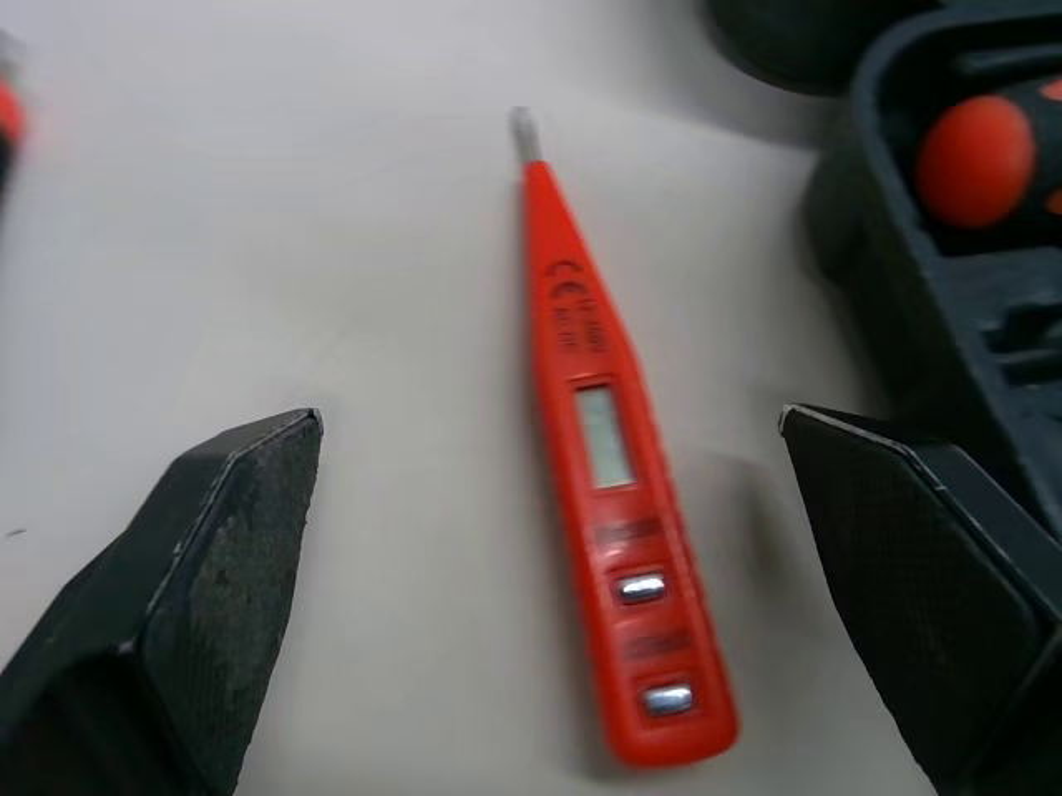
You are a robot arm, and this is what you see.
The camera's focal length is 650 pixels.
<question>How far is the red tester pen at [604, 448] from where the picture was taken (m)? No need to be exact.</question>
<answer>0.10m</answer>
